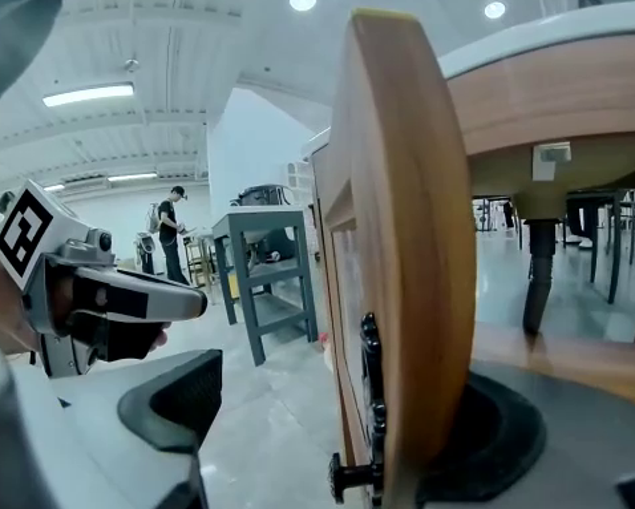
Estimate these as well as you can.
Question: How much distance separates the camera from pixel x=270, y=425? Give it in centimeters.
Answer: approximately 58.1 centimeters

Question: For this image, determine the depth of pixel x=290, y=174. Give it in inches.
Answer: approximately 158.1 inches

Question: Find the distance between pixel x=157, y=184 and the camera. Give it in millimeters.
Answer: approximately 4157 millimeters

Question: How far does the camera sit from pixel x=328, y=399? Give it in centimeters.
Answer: approximately 68.0 centimeters

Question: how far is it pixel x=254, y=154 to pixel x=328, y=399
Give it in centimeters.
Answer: approximately 386.9 centimeters

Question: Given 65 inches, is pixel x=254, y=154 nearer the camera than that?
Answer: no

